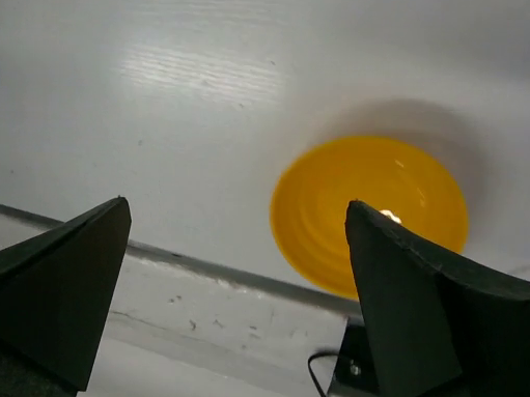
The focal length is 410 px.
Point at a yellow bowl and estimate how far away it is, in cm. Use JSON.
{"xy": [381, 171], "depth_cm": 29.0}
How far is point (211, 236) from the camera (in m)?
0.37
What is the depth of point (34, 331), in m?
0.09
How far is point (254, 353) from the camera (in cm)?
41.3
